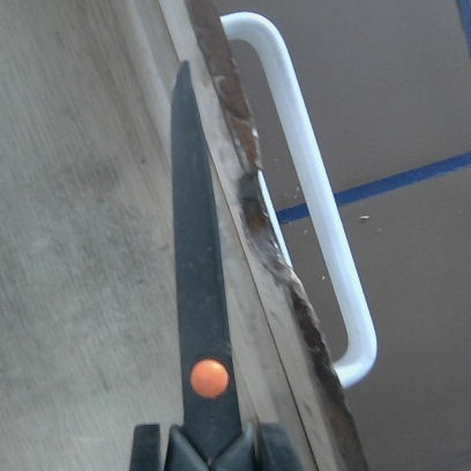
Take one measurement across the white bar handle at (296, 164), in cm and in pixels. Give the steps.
Actual size ≈ 16.3 cm
Opposite edges: (247, 13), (365, 375)
Apparent size = √((365 - 247)² + (375 - 13)²) = 381 px
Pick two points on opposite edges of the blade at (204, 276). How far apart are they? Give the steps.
Actual size ≈ 9.5 cm
Opposite edges: (197, 103), (213, 457)
Apparent size = √((213 - 197)² + (457 - 103)²) = 354 px
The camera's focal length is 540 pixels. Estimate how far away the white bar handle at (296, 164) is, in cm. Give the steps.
Distance from the camera = focal length · actual size / apparent size = 540 · 16.3 / 381 = 23.1 cm
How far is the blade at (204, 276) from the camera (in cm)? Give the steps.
Distance from the camera = focal length · actual size / apparent size = 540 · 9.5 / 354 = 14.5 cm
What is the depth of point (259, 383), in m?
0.25
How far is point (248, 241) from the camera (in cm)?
21.5
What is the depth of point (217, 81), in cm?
18.9
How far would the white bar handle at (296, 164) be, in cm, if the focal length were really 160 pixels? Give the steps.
Distance from the camera = focal length · actual size / apparent size = 160 · 16.3 / 381 = 6.8 cm
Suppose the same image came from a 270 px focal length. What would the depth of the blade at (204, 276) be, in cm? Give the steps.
Distance from the camera = focal length · actual size / apparent size = 270 · 9.5 / 354 = 7.2 cm
